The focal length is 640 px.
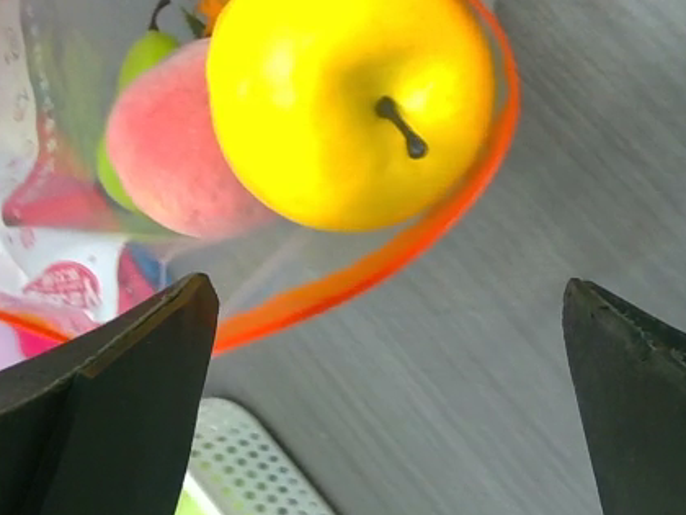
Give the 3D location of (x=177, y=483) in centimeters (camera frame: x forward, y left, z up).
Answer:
(13.0, 3.2, -4.3)

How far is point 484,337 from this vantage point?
1.164 ft

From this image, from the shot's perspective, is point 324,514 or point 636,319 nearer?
point 636,319

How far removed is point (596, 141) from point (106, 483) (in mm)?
243

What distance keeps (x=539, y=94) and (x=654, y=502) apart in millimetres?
220

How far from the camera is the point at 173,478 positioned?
128 mm

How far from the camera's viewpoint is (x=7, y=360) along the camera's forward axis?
2.182 feet

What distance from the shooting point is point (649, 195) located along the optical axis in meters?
0.268

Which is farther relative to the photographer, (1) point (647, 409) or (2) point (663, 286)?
(2) point (663, 286)

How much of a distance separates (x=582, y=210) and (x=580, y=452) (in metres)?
0.139

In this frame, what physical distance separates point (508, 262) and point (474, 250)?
0.066 ft

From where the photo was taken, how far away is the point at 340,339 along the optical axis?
1.411 ft

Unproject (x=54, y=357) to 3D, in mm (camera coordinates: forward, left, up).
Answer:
(102, 43, -15)

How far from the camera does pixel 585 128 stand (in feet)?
0.901

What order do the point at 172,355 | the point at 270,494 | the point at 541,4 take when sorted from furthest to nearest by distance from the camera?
the point at 270,494 → the point at 541,4 → the point at 172,355

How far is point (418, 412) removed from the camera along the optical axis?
0.410 meters

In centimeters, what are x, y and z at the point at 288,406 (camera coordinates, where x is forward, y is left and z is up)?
(49.5, 4.0, -11.0)

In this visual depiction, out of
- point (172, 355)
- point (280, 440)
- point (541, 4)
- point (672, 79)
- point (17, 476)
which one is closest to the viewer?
point (17, 476)

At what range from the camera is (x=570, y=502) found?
36.1 centimetres

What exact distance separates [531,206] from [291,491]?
300 millimetres

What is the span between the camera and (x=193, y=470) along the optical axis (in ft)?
1.491

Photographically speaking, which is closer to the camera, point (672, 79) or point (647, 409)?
point (647, 409)

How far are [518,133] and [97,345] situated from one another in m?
0.237
